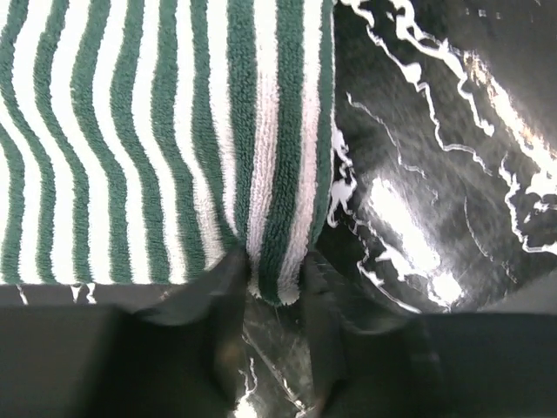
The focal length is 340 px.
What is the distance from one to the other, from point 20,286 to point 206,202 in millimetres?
122

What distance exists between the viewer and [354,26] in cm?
14.0

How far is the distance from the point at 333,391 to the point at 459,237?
0.107 m

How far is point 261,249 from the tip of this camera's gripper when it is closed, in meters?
0.012

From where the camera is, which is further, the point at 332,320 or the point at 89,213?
the point at 89,213

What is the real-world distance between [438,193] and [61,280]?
17.7cm

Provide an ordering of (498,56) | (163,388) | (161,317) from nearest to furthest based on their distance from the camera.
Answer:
(163,388), (161,317), (498,56)

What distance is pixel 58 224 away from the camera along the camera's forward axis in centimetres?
15.6

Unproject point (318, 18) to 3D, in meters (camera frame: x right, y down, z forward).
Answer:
(0.015, -0.072, 0.126)

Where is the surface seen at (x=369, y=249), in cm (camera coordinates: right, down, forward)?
(4.0, 1.6, 15.0)

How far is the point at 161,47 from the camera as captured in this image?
5.31 inches

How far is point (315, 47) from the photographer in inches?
4.99

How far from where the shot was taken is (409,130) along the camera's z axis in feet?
0.466

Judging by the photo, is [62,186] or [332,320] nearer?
[332,320]

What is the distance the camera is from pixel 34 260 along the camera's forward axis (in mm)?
159

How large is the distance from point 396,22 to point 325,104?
48mm

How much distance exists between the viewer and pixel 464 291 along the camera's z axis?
0.146m

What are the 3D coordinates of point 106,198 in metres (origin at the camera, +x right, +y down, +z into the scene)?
(-0.078, -0.006, 0.152)

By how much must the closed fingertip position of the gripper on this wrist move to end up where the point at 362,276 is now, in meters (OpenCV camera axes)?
(0.039, 0.010, 0.003)

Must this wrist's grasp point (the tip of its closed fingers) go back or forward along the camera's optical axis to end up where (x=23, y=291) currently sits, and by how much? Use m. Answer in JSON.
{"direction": "forward", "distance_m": 0.031}

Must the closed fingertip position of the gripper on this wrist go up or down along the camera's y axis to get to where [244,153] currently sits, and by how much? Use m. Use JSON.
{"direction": "up", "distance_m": 0.043}

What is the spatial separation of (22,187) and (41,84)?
0.161ft

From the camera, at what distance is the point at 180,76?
0.134 meters

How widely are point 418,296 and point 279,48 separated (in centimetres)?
11.8

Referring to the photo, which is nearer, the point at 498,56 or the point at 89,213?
the point at 498,56

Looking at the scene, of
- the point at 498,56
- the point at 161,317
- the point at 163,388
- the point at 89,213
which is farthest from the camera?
the point at 89,213

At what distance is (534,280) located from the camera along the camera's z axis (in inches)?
5.58
